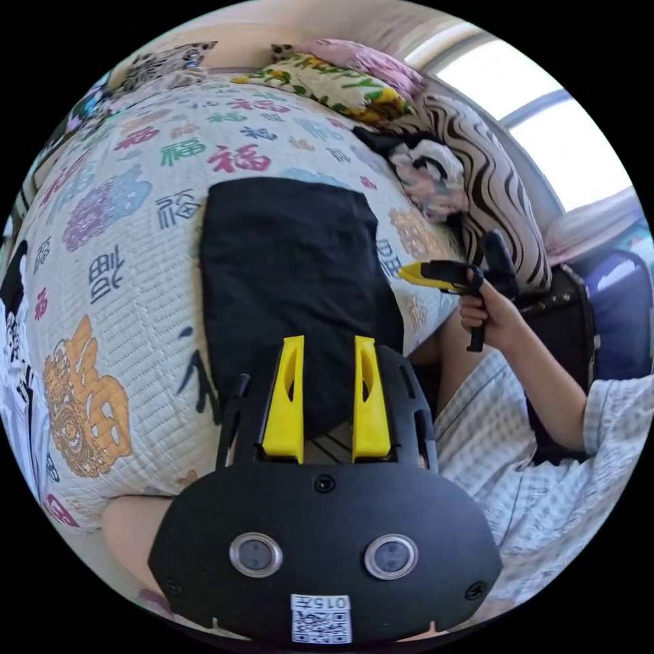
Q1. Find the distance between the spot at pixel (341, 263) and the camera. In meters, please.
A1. 0.267m

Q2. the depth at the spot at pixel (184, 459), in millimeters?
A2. 147mm

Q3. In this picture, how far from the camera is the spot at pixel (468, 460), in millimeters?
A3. 207mm

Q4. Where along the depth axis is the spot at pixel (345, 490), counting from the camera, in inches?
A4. 1.7in

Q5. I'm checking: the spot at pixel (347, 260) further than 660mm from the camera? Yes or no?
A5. no

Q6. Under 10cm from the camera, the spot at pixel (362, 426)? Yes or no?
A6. yes

